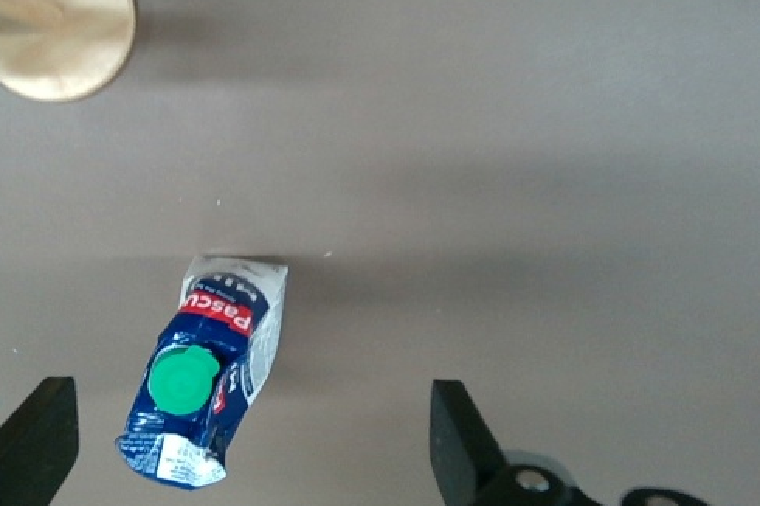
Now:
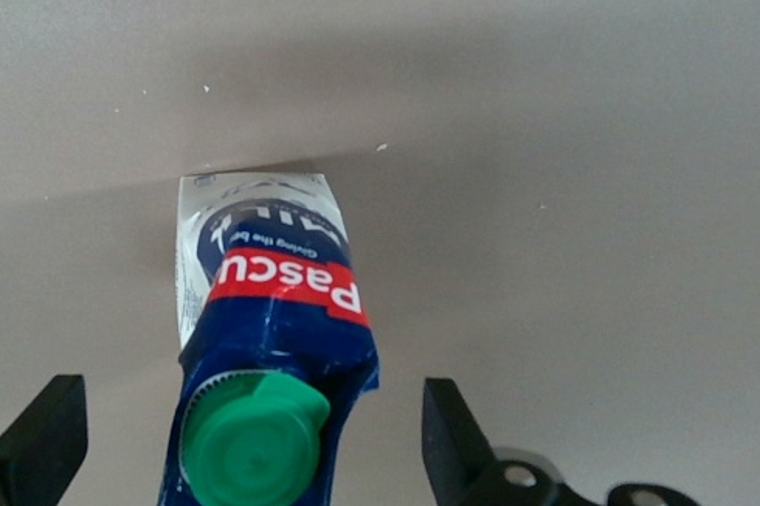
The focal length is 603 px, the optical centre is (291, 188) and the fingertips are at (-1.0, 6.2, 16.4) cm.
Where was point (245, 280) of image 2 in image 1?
[195, 306]
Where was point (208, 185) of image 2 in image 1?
[208, 262]
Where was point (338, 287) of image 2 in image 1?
[239, 316]
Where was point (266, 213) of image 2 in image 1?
[218, 278]
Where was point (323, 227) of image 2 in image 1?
[249, 290]
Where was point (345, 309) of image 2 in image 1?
[238, 326]
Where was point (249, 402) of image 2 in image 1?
[181, 357]
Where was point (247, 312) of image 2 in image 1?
[191, 320]
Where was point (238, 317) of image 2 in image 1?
[186, 321]
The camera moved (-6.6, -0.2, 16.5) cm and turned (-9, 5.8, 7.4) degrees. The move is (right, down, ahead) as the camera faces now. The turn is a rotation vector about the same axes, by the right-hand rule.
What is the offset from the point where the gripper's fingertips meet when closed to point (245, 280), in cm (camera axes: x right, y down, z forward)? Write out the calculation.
Match in image 1: (195, 306)
Lens distortion: small
With the camera's turn undone = (195, 306) rotated by (9, -5.8, -7.4) degrees = (144, 227)
Parallax in x = 144 - 245 = -101 px
Pixels from centre = 144 - 291 = -147 px
Depth = (focal length · move right - pixels from centre · move ahead) / parallax = (603 · (-6.6) - (-147) · 16.5) / (-101) = (-3979.8 - (-2425.5)) / (-101) = -1554.3 / (-101) = 15.4 cm
Right of the camera = (x - centre x) · depth / focal length = (245 - 291) · 15.4 / 603 = -1.2 cm
Down from the camera = (y - centre y) · depth / focal length = (280 - 188) · 15.4 / 603 = 2.3 cm
From the fingertips = (right, down, depth) - fingertips = (-1.2, 2.3, 15.4) - (-1.0, 6.2, 16.4) = (-0.2, -3.9, -1.0) cm
Between the fingers? no
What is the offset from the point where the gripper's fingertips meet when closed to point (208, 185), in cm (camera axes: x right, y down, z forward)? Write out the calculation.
Match in image 1: (208, 262)
Lens distortion: small
With the camera's turn undone = (208, 262) rotated by (9, -5.8, -7.4) degrees = (150, 182)
Parallax in x = 150 - 208 = -58 px
Pixels from centre = 150 - 291 = -141 px
Depth = (focal length · move right - pixels from centre · move ahead) / parallax = (603 · (-6.6) - (-141) · 16.5) / (-58) = (-3979.8 - (-2326.5)) / (-58) = -1653.3 / (-58) = 28.5 cm
Right of the camera = (x - centre x) · depth / focal length = (208 - 291) · 28.5 / 603 = -3.9 cm
Down from the camera = (y - centre y) · depth / focal length = (185 - 188) · 28.5 / 603 = -0.1 cm
From the fingertips = (right, down, depth) - fingertips = (-3.9, -0.1, 28.5) - (-1.0, 6.2, 16.4) = (-2.9, -6.3, 12.1) cm
Between the fingers? no
